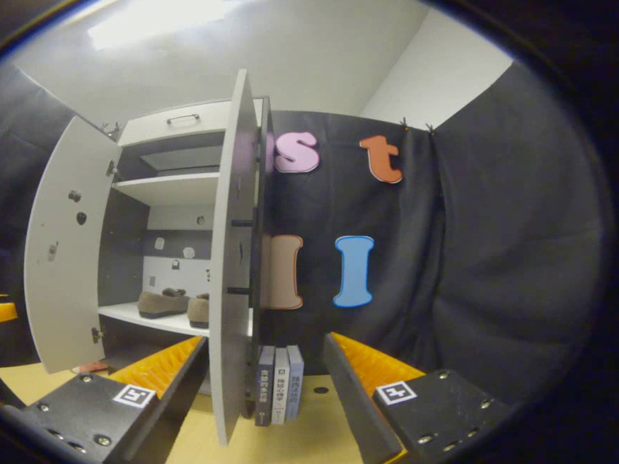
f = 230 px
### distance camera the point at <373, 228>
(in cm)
90.0 centimetres.

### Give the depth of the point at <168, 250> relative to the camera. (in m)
0.741 metres.

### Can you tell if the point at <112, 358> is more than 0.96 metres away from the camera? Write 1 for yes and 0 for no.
0

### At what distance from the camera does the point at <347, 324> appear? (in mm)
842 millimetres.

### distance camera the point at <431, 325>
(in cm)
84.9 centimetres.

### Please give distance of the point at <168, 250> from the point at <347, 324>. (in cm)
78.9 centimetres.

